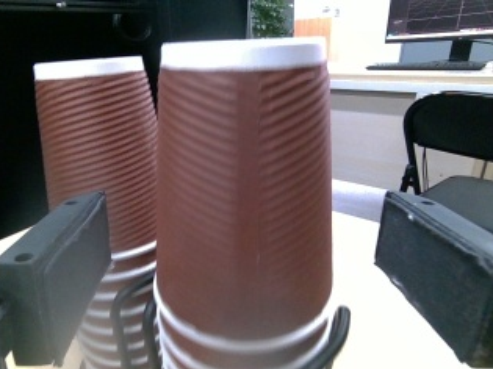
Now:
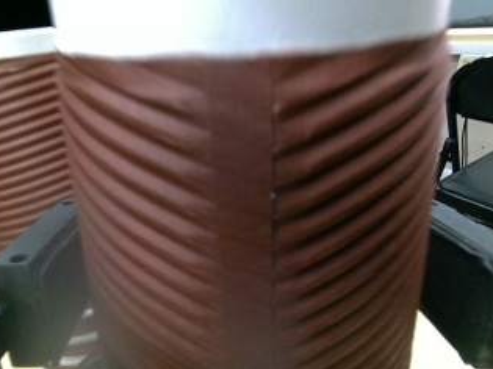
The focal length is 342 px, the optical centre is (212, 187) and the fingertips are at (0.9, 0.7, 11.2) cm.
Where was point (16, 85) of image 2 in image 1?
[90, 92]
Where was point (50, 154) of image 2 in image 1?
[107, 145]
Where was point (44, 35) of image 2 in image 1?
[116, 62]
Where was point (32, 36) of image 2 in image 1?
[108, 62]
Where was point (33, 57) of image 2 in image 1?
[107, 76]
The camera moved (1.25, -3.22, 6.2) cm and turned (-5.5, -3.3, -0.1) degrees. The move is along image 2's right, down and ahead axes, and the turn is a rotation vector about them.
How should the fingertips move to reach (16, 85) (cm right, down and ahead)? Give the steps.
In image 1: (90, 92)
Lens distortion: small
Without the rotation = (90, 92) rotated by (5.5, 3.3, 0.1) degrees = (109, 58)
Disparity in x = 109 − 16 = 93 px
Pixels from centre = 109 − 212 = -103 px
Depth = (focal length × move right − pixels from centre × move ahead) / disparity = (342 × 1.25 − (-103) × 6.2) / 93 = (427.5 − (-638.6)) / 93 = 1066.1 / 93 = 11.5 cm
Right of the camera = (x − centre x) × depth / focal length = (16 − 212) × 11.5 / 342 = -6.6 cm
Down from the camera = (y − centre y) × depth / focal length = (85 − 187) × 11.5 / 342 = -3.4 cm
From the fingertips = (right, down, depth) − fingertips = (-6.6, -3.4, 11.5) − (0.9, 0.7, 11.2) = (-7.5, -4.1, 0.3) cm
Would closing now pinch that exact spot? no
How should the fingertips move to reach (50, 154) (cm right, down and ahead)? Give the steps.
In image 1: (107, 145)
Lens distortion: small
Without the rotation = (107, 145) rotated by (5.5, 3.3, 0.1) degrees = (127, 112)
Disparity in x = 127 − 50 = 77 px
Pixels from centre = 127 − 212 = -85 px
Depth = (focal length × move right − pixels from centre × move ahead) / disparity = (342 × 1.25 − (-85) × 6.2) / 77 = (427.5 − (-527)) / 77 = 954.5 / 77 = 12.4 cm
Right of the camera = (x − centre x) × depth / focal length = (50 − 212) × 12.4 / 342 = -5.9 cm
Down from the camera = (y − centre y) × depth / focal length = (154 − 187) × 12.4 / 342 = -1.2 cm
From the fingertips = (right, down, depth) − fingertips = (-5.9, -1.2, 12.4) − (0.9, 0.7, 11.2) = (-6.8, -1.9, 1.2) cm
Would closing now pinch that exact spot? no
